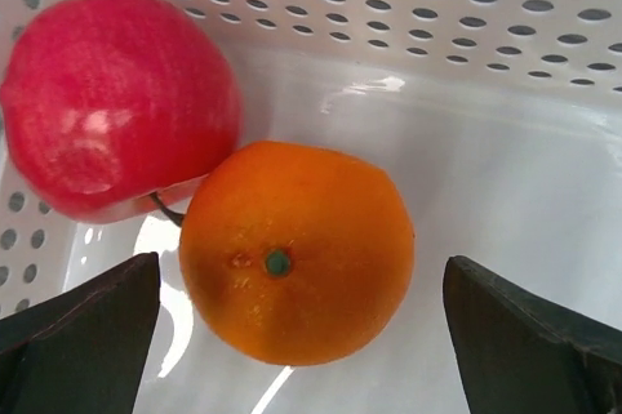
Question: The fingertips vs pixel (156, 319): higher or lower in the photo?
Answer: In the photo, the fingertips appear higher than pixel (156, 319).

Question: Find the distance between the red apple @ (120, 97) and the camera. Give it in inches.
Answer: 5.8 inches or so.

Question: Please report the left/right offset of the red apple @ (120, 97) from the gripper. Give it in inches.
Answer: 2.1 inches to the left, roughly.

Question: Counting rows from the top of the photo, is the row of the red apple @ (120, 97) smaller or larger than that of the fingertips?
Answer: The row number is smaller for the red apple @ (120, 97).

